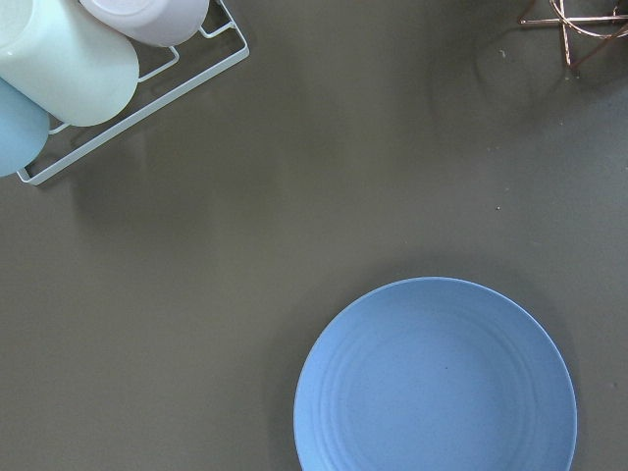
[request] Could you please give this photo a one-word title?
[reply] Tableware
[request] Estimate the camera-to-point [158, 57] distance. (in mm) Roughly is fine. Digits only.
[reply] 408
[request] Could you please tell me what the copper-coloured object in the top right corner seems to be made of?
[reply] It seems to be made of metal wire.
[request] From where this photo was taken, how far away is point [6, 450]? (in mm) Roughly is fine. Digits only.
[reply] 393
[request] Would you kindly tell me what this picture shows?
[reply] A round blue plate sits on a dark grey surface, with pastel cups in a white rack at the upper left and part of a copper-coloured wire object at the upper right.
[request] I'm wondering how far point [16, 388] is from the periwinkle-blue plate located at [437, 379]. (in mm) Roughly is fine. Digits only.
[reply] 365
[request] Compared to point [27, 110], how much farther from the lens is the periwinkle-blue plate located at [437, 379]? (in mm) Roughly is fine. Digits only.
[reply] 87
